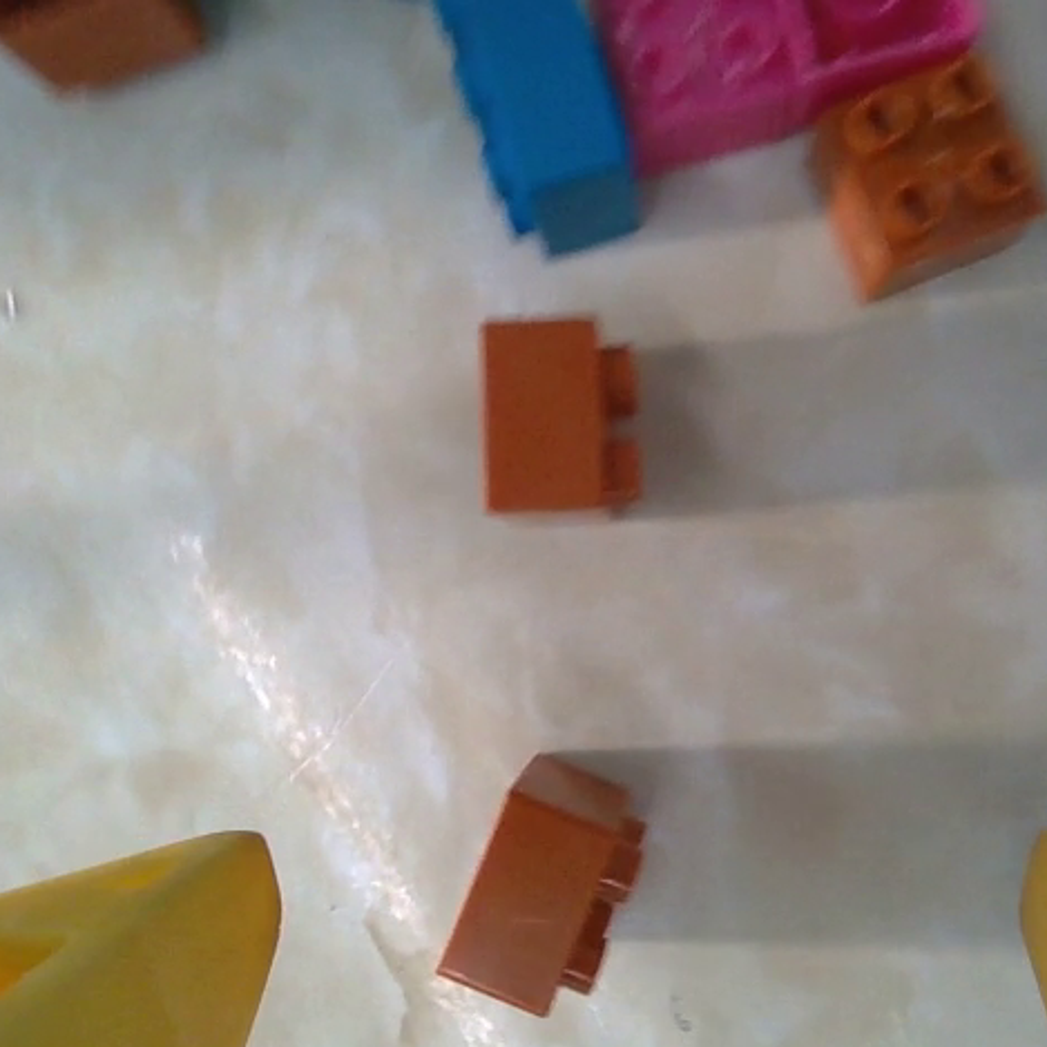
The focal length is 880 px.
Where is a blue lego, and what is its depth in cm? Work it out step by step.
Position in the image: (530, 72)
Opposite edges: (484, 133), (613, 91)
Size in pixels = √((613 - 484)² + (133 - 91)²) = 136 px
Actual size ≈ 2.3 cm
Distance = focal length × actual size / size in pixels = 880 × 2.3 / 136 = 14.9 cm
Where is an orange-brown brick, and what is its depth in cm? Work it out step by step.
Position in the image: (554, 389)
Opposite edges: (559, 320), (563, 507)
Size in pixels = √((563 - 559)² + (507 - 320)²) = 187 px
Actual size ≈ 3.0 cm
Distance = focal length × actual size / size in pixels = 880 × 3.0 / 187 = 14.1 cm
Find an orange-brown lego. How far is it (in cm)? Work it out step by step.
Position in the image: (923, 157)
Opposite edges: (891, 83), (959, 265)
Size in pixels = √((959 - 891)² + (265 - 83)²) = 194 px
Actual size ≈ 3.4 cm
Distance = focal length × actual size / size in pixels = 880 × 3.4 / 194 = 15.4 cm
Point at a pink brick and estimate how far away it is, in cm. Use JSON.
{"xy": [719, 77], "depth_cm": 15.4}
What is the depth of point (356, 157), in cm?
17.6
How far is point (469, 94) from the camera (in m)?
0.151
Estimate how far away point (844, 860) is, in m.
0.167
